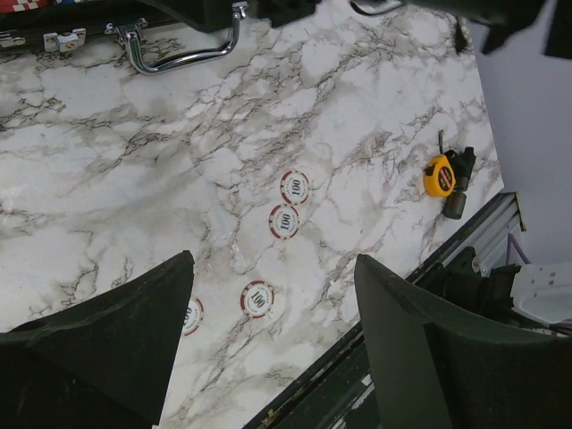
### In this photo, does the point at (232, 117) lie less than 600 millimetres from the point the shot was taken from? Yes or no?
yes

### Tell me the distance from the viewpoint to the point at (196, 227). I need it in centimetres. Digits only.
34.1

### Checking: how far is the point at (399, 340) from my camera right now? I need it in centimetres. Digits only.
9.3

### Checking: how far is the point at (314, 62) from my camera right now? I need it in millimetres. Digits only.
426

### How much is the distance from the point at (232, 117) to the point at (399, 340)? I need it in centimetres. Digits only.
31.6

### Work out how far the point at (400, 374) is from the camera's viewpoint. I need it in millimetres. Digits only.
92

